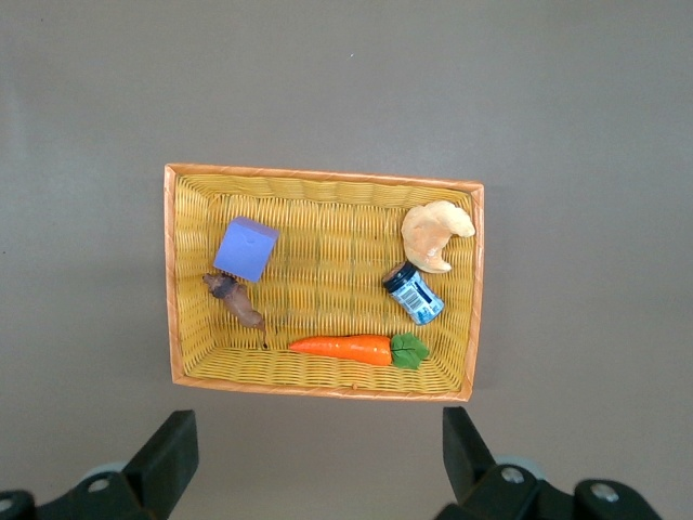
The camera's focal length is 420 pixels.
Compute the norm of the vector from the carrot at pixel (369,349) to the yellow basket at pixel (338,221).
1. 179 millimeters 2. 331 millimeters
1
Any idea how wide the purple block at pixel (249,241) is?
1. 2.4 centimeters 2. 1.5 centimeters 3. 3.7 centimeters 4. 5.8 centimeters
4
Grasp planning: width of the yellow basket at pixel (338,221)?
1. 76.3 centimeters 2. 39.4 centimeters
2
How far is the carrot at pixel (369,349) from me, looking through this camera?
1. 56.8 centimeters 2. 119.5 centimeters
1
